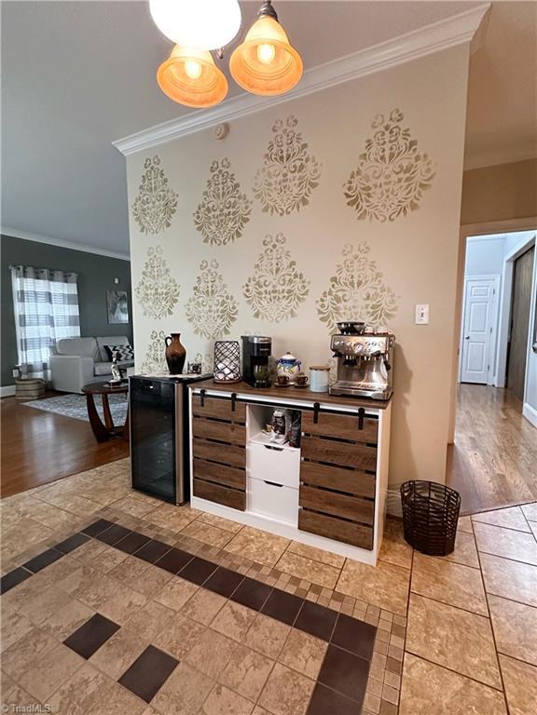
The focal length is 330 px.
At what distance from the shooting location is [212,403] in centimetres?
209

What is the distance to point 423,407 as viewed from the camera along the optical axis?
1990 millimetres

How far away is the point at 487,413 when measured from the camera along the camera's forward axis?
14.6 ft

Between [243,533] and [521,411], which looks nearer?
[243,533]

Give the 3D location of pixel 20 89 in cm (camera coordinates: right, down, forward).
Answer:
(-167, -180, 224)

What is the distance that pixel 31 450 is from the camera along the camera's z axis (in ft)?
10.5

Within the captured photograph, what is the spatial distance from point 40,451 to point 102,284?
15.3ft

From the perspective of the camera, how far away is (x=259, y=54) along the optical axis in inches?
48.8

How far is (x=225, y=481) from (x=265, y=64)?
2.07 metres

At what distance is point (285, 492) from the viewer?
75.3 inches

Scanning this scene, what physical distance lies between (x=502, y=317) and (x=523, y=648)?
6017 mm

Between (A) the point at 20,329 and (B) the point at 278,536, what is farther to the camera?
(A) the point at 20,329

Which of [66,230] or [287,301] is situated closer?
[287,301]

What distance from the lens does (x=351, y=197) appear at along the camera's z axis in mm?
2076

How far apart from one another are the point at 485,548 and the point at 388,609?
0.77m

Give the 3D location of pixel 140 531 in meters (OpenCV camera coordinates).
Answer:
(-0.77, 1.04, 1.98)

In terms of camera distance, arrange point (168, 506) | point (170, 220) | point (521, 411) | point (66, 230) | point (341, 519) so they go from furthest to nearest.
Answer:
point (66, 230), point (521, 411), point (170, 220), point (168, 506), point (341, 519)

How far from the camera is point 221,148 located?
2486 millimetres

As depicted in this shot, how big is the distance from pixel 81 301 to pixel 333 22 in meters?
6.30

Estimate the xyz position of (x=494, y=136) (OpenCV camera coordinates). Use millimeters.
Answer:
(1814, -1777, 2668)

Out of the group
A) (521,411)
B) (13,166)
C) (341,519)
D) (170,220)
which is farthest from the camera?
(521,411)

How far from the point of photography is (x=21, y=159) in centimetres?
321

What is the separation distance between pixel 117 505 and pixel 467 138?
3.88 meters
